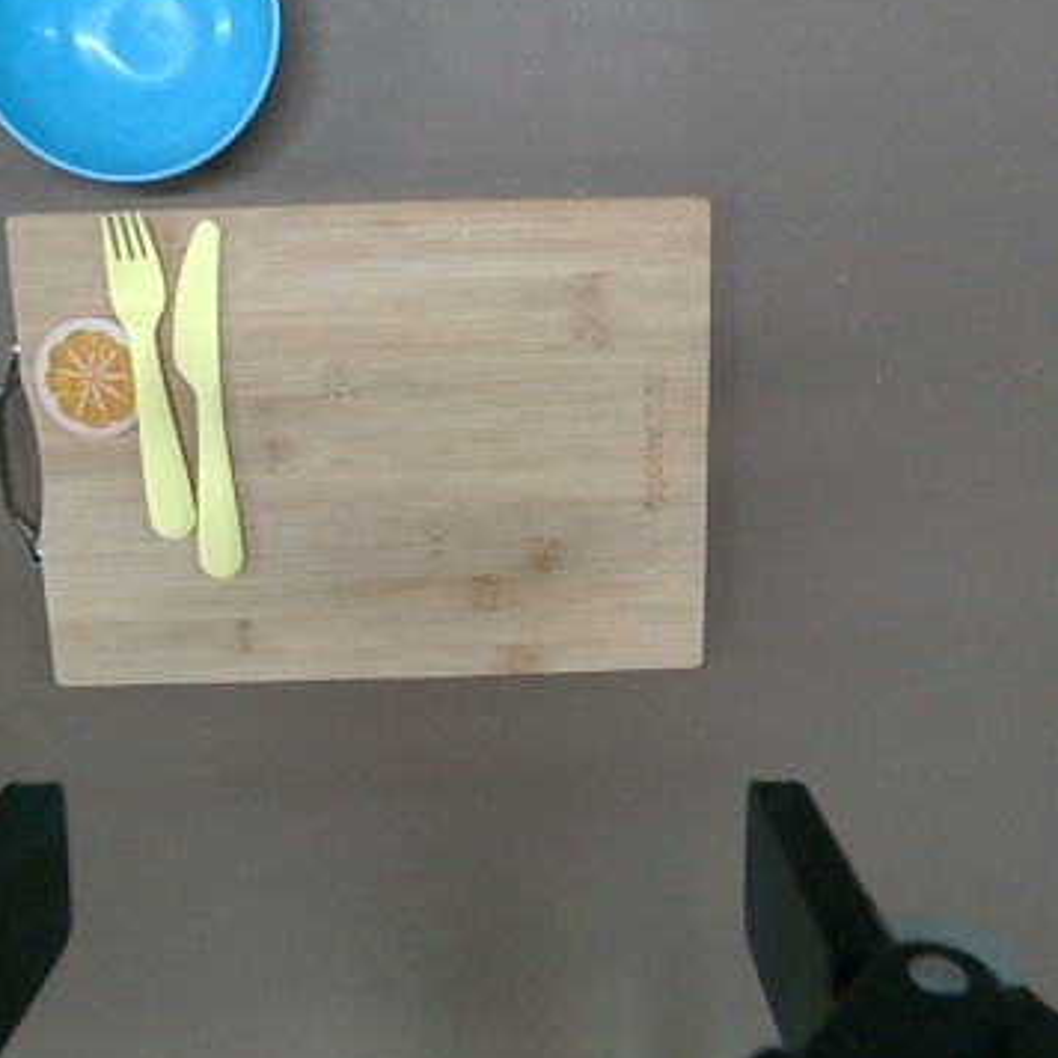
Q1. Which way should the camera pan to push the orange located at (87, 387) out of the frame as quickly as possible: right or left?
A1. Right

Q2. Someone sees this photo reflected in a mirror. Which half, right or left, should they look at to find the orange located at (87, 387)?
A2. Right

